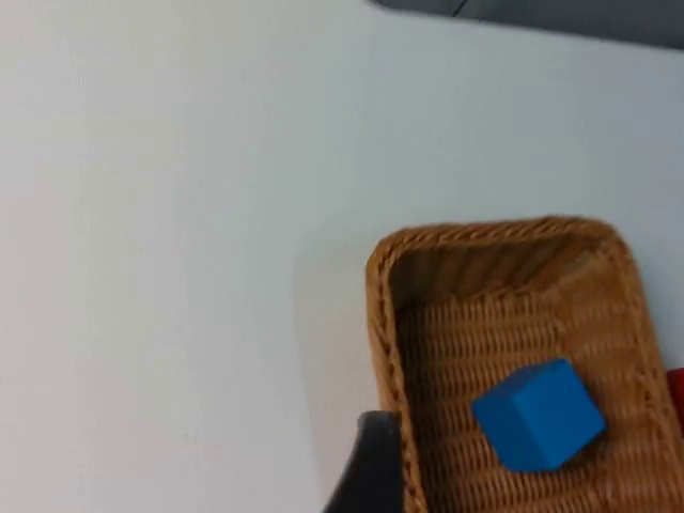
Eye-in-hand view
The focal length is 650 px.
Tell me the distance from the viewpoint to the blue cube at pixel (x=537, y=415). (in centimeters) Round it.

approximately 40 centimeters

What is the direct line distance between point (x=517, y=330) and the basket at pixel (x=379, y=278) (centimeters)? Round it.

approximately 14 centimeters

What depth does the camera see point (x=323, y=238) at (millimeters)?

approximately 452 millimeters

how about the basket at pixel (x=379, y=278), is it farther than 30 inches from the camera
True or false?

false

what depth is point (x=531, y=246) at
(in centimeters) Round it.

approximately 44 centimeters

